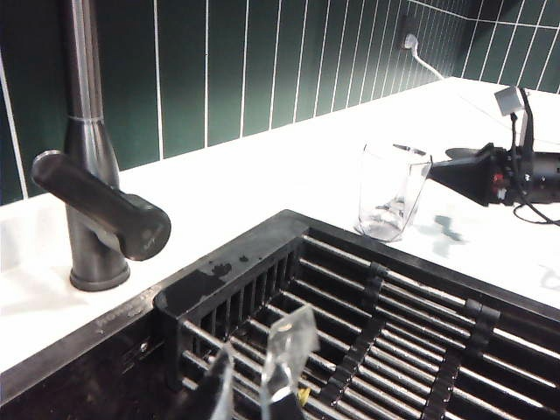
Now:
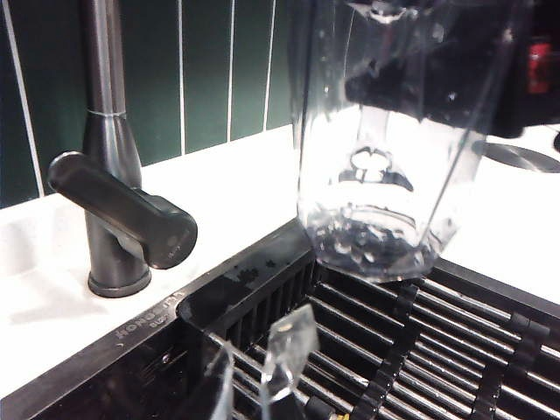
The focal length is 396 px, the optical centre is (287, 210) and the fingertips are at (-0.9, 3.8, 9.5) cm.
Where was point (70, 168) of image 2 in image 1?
[52, 165]
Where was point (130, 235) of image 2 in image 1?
[107, 228]
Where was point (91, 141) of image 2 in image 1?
[71, 144]
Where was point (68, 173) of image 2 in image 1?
[50, 170]
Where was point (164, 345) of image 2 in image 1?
[142, 334]
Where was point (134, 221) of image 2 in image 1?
[110, 215]
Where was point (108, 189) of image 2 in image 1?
[86, 185]
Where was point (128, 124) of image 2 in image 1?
[105, 129]
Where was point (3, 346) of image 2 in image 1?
out of view
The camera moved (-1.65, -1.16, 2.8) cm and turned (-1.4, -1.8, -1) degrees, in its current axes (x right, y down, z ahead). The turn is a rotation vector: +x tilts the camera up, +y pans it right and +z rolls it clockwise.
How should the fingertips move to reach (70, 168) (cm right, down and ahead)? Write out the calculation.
Match in image 1: (52, 165)
Lens distortion: small
With the camera's turn undone = (52, 165) rotated by (1.4, 1.8, 1) degrees = (69, 152)
Disparity in y = 152 - 168 = -16 px
Pixels from centre = 152 - 210 = -58 px
Depth = (focal length · move down - pixels from centre · move ahead) / disparity = (396 · (-1.16) - (-58) · 2.8) / (-16) = (-459.36 - (-162.4)) / (-16) = -296.96 / (-16) = 18.6 cm
Right of the camera = (x - centre x) · depth / focal length = (70 - 287) · 18.6 / 396 = -10.2 cm
Down from the camera = (y - centre y) · depth / focal length = (168 - 210) · 18.6 / 396 = -2.0 cm
Offset = (right, down, depth) - fingertips = (-10.2, -2.0, 18.6) - (-0.9, 3.8, 9.5) = (-9.3, -5.8, 9.1) cm
Between the fingers? no
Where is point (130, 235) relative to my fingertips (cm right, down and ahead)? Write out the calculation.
Match in image 1: (107, 228)
Lens distortion: small
With the camera's turn undone = (107, 228) rotated by (1.4, 1.8, 1) degrees = (122, 215)
Disparity in y = 215 - 235 = -20 px
Pixels from centre = 215 - 210 = 5 px
Depth = (focal length · move down - pixels from centre · move ahead) / disparity = (396 · (-1.16) - 5 · 2.8) / (-20) = (-459.36 - 14) / (-20) = -473.36 / (-20) = 23.7 cm
Right of the camera = (x - centre x) · depth / focal length = (130 - 287) · 23.7 / 396 = -9.4 cm
Down from the camera = (y - centre y) · depth / focal length = (235 - 210) · 23.7 / 396 = 1.5 cm
Offset = (right, down, depth) - fingertips = (-9.4, 1.5, 23.7) - (-0.9, 3.8, 9.5) = (-8.5, -2.3, 14.2) cm
Between the fingers? no
